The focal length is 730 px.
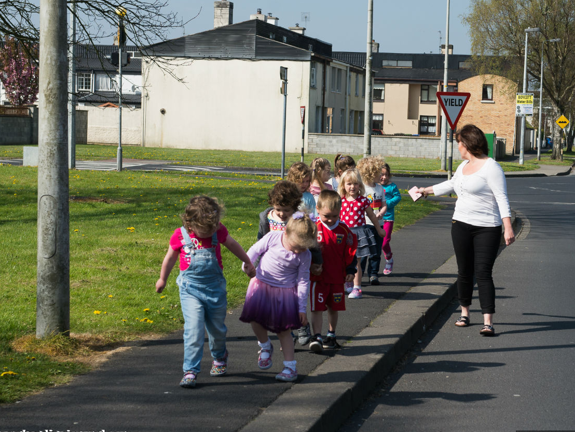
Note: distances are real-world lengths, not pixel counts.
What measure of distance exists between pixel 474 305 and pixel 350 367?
329 centimetres

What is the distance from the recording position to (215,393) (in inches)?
174

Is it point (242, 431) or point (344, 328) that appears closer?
point (242, 431)

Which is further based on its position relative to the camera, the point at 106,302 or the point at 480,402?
the point at 106,302

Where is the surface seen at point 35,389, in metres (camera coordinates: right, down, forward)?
(-1.50, 1.03, 4.36)

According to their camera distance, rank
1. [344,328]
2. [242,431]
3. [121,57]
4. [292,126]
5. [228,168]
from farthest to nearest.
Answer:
[292,126]
[228,168]
[121,57]
[344,328]
[242,431]

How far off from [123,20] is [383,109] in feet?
218

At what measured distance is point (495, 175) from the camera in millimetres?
6476

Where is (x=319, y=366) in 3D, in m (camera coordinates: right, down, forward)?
(0.22, 1.05, 5.09)

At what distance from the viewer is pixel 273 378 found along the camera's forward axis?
479 cm

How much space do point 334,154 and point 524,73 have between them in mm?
12059

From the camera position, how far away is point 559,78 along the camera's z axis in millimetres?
51237

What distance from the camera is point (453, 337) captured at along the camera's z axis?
6579 millimetres

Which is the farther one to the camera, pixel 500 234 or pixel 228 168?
pixel 228 168

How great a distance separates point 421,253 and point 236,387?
265 inches

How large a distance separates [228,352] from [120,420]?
1278 millimetres

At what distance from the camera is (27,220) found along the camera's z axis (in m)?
12.1

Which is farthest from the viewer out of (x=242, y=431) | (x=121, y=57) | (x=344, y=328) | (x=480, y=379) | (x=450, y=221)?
(x=121, y=57)

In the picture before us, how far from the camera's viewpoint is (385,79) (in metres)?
76.2

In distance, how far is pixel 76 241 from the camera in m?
9.99

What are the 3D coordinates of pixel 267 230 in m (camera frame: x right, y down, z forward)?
(-0.16, 0.11, 5.62)

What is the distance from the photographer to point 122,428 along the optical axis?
3.78 m

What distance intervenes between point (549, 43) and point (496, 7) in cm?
465
